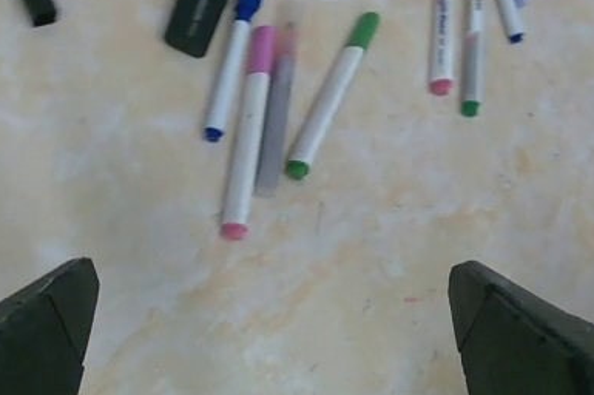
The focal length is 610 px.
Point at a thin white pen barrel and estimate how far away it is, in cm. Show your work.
Location: (255, 87)
Opposite edges: (234, 223), (259, 73)
Size in pixels = √((259 − 234)² + (223 − 73)²) = 152 px
True size ≈ 8.5 cm
Depth = focal length × true size ÷ size in pixels = 610 × 8.5 ÷ 152 = 34.1 cm
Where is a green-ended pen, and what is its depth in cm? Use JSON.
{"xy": [337, 82], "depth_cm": 35.1}
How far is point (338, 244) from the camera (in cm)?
33.9
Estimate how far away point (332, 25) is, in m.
0.37
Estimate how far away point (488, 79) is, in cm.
41.5
